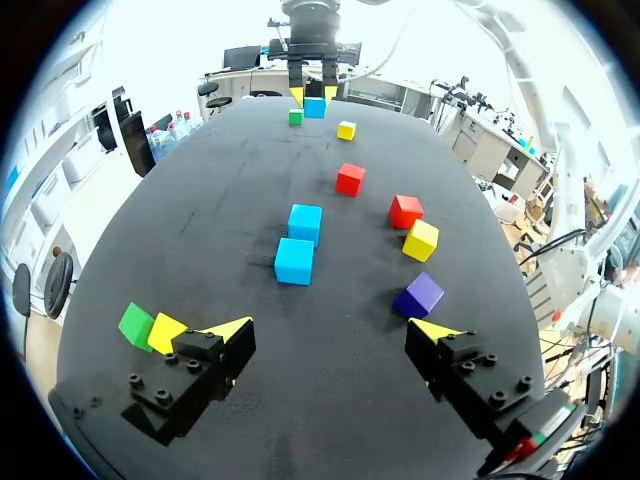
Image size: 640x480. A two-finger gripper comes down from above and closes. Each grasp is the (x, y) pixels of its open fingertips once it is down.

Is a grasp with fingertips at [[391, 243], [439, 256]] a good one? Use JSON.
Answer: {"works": true}

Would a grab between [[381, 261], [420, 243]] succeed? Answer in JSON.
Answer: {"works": false, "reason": "finger_hits_object"}

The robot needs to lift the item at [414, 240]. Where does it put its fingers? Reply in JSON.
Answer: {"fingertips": [[396, 235], [436, 254]]}

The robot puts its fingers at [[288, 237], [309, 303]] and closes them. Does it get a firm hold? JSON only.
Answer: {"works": false, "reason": "blocked"}

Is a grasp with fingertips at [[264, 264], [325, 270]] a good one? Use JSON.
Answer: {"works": true}

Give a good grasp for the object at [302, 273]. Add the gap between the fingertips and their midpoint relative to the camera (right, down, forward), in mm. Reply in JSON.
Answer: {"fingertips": [[267, 265], [322, 270]], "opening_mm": 52, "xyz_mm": [-32, 22, 194]}

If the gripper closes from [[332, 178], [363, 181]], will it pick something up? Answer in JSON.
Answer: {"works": true}

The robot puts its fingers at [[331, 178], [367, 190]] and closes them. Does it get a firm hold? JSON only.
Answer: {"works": true}

